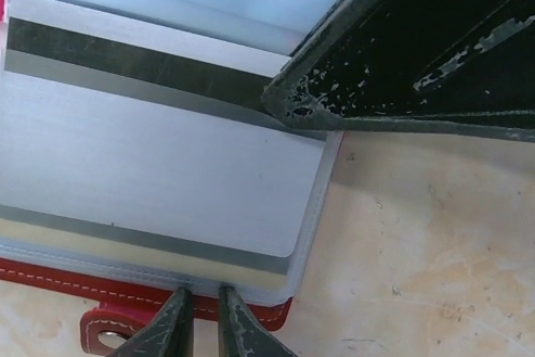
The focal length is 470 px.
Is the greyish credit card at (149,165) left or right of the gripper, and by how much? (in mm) 15 to the left
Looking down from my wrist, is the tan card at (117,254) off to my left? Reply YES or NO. YES
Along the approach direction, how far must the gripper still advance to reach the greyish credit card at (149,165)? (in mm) 17
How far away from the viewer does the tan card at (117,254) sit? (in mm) 137
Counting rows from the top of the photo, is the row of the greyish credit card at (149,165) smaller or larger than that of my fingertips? smaller
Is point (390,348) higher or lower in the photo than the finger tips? lower
